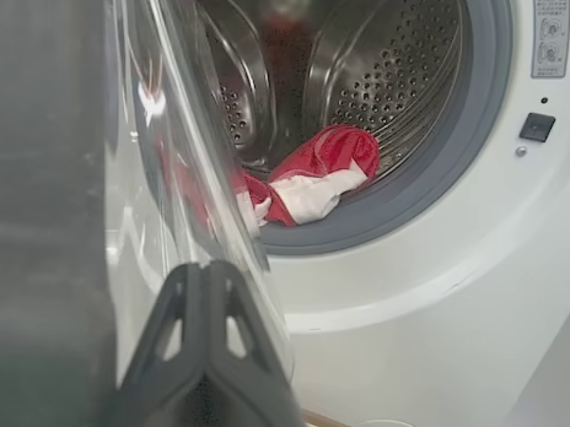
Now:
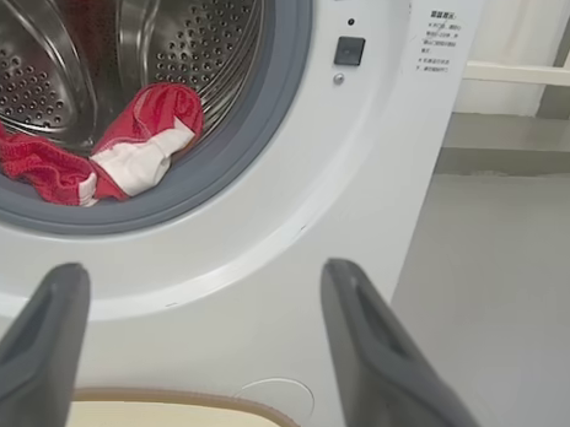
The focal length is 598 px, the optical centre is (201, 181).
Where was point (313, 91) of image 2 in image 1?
[493, 159]
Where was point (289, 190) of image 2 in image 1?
[450, 247]
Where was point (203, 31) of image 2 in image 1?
[389, 75]
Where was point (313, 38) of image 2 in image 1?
[503, 110]
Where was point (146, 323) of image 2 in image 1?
[291, 339]
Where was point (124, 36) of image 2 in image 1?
[314, 70]
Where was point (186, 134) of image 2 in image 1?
[359, 176]
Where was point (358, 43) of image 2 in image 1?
[547, 121]
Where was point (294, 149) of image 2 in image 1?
[463, 209]
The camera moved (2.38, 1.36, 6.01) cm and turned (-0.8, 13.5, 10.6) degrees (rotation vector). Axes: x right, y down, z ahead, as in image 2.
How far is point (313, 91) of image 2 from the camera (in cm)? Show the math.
In image 1: (493, 159)
Lens distortion: small
Corrected for the turn = (493, 159) rotated by (0.8, -13.5, -10.6) degrees = (326, 116)
Shift in y = 116 - 91 = 25 px
Pixels from centre = 116 - 181 = -65 px
Depth = (focal length × move down - pixels from centre × move ahead) / shift = (598 × 1.36 - (-65) × 6.01) / 25 = (813.28 - (-390.65)) / 25 = 1203.93 / 25 = 48.2 cm
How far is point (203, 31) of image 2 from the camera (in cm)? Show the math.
In image 1: (389, 75)
Lens distortion: small
Corrected for the turn = (389, 75) rotated by (0.8, -13.5, -10.6) degrees = (221, 52)
Shift in y = 52 - 31 = 21 px
Pixels from centre = 52 - 181 = -129 px
Depth = (focal length × move down - pixels from centre × move ahead) / shift = (598 × 1.36 - (-129) × 6.01) / 21 = (813.28 - (-775.29)) / 21 = 1588.57 / 21 = 75.6 cm
